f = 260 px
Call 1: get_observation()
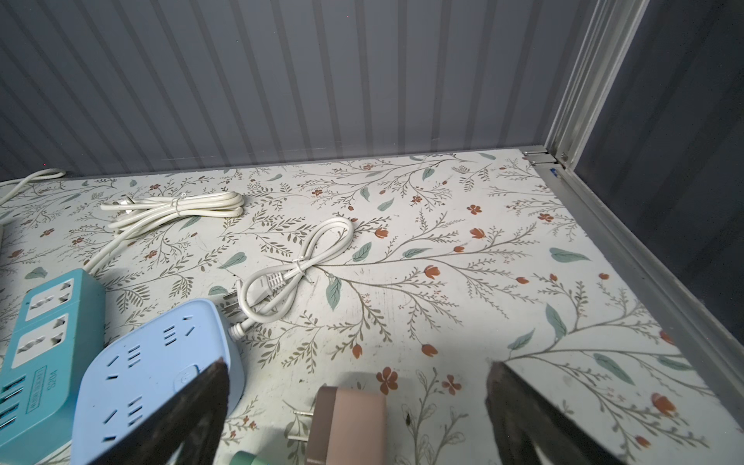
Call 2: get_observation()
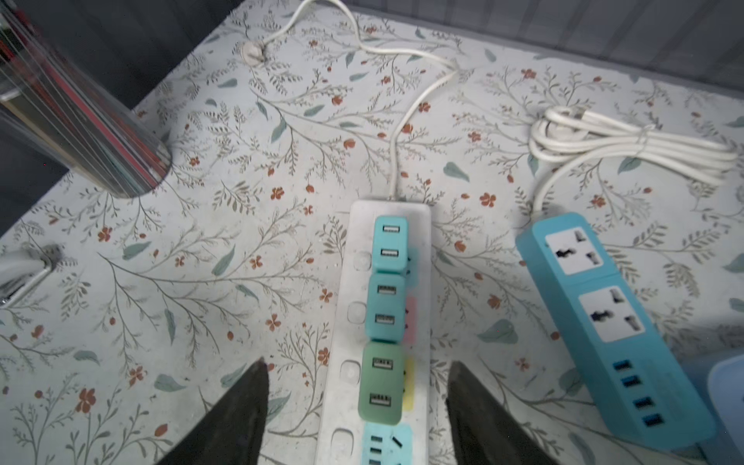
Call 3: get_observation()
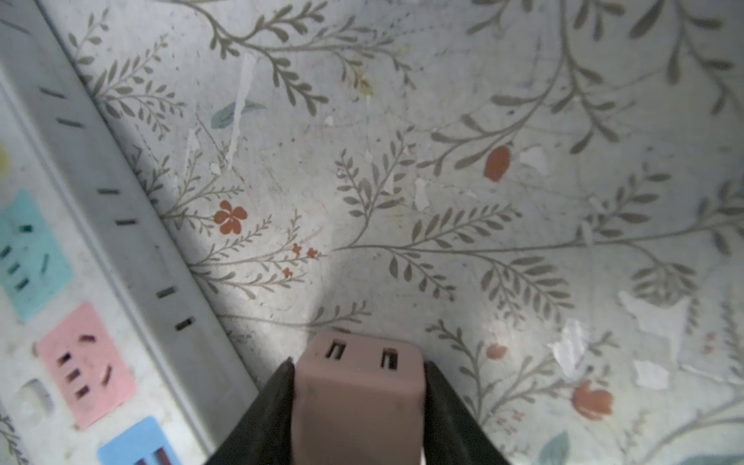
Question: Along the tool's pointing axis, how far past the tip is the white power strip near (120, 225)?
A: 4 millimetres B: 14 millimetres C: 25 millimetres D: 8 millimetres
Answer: C: 25 millimetres

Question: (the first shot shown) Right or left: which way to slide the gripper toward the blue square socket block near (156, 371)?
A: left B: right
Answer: A: left

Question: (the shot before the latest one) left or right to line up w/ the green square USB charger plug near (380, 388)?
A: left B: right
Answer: B: right

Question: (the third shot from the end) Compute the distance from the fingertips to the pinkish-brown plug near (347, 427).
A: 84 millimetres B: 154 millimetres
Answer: A: 84 millimetres

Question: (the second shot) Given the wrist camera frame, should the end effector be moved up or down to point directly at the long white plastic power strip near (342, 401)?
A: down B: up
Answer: A: down

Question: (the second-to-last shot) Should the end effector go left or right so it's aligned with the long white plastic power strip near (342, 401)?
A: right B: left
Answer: B: left

